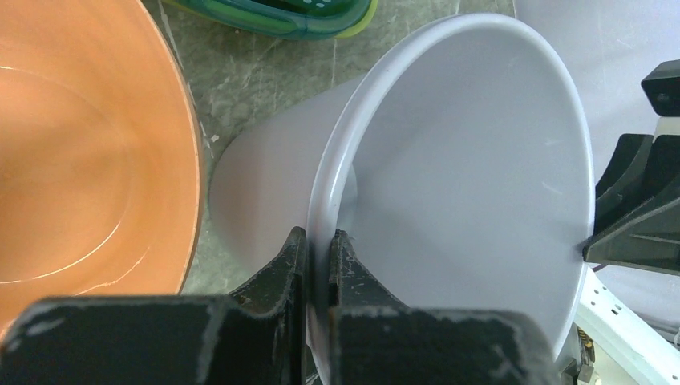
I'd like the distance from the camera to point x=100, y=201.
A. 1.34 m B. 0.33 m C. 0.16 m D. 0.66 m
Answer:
B
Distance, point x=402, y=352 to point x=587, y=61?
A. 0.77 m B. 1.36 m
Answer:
A
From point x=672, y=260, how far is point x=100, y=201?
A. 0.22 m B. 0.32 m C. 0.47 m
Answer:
C
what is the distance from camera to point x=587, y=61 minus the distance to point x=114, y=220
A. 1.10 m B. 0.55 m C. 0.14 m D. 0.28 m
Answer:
D
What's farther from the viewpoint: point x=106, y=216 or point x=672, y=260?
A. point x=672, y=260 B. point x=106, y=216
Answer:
B
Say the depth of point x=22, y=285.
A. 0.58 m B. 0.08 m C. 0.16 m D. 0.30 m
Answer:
D
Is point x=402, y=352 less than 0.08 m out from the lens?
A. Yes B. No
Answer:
A
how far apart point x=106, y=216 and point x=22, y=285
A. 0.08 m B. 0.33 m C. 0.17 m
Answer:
A
